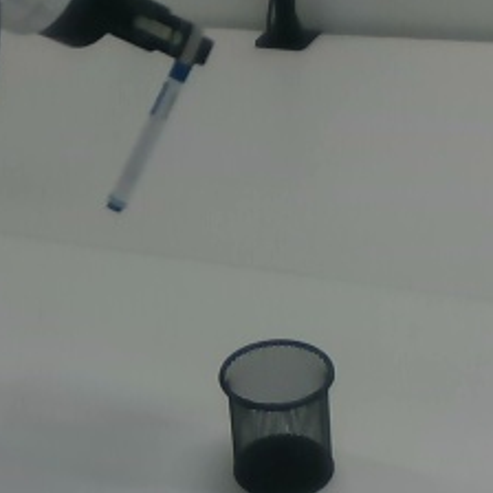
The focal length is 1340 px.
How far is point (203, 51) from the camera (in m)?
1.017
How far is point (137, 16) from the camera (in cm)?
93.1
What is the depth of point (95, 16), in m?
0.905
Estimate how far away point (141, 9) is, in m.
0.927
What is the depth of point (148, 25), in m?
0.932
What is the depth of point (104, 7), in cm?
90.5
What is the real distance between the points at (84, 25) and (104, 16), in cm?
1.6
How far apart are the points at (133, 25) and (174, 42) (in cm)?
3.2
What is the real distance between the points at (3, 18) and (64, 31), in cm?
5.8
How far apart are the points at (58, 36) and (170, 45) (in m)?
0.079
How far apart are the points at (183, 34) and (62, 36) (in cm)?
8.5
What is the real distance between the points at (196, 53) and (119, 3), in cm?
11.6
